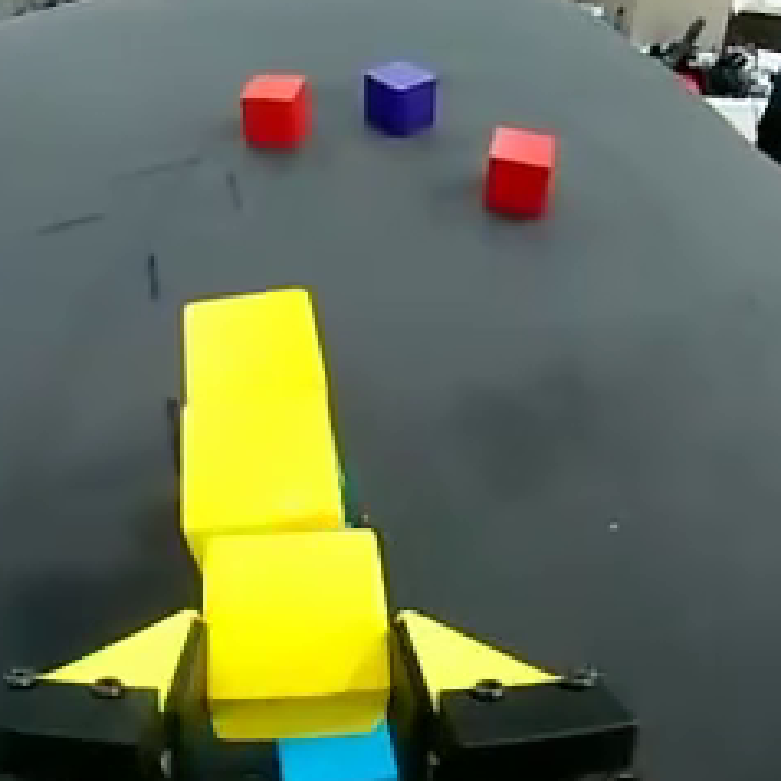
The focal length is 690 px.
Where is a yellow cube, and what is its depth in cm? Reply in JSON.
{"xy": [254, 457], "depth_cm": 13.5}
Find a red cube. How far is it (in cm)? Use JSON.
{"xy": [523, 155], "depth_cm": 30.6}
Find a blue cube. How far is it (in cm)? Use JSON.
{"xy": [319, 769], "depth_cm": 14.3}
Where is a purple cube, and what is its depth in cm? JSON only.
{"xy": [401, 90], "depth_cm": 35.6}
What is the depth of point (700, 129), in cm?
38.2
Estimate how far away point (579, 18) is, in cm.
50.7
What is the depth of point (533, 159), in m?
0.30
